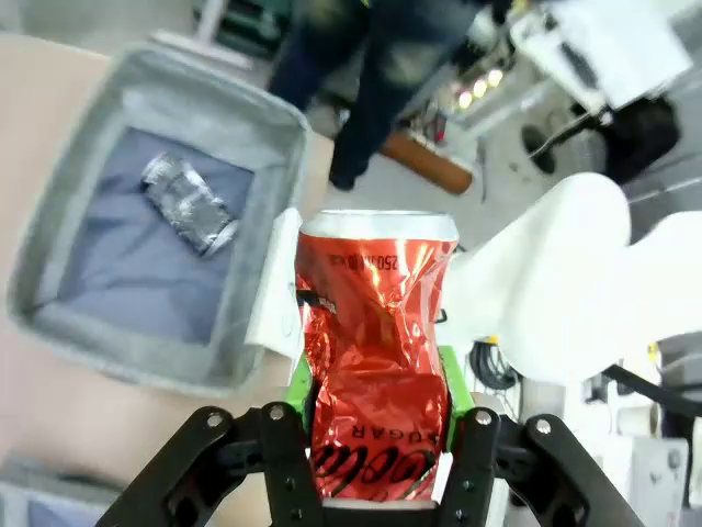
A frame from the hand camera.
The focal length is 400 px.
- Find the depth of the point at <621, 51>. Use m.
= 0.999
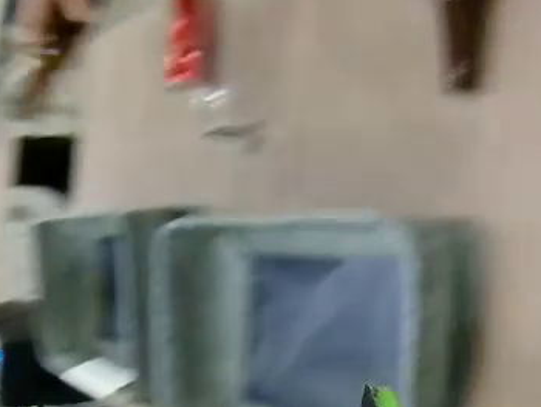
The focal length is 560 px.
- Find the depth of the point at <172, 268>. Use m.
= 0.550
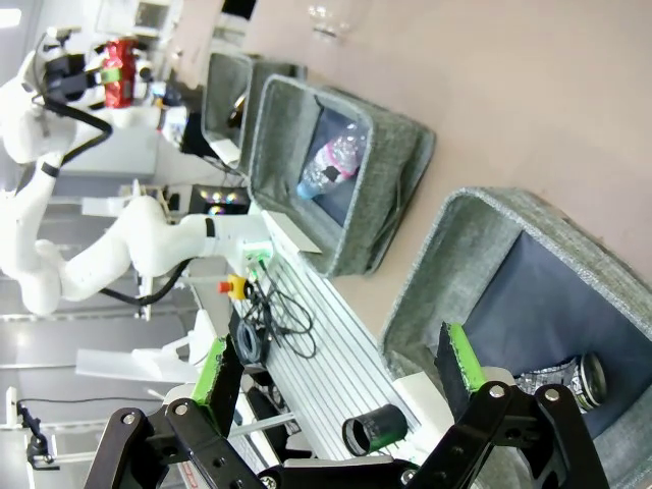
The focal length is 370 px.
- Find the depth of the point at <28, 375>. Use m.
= 3.040
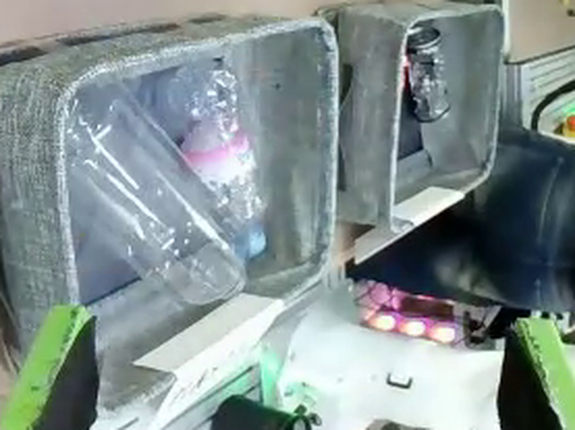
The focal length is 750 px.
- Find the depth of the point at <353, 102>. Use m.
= 0.727
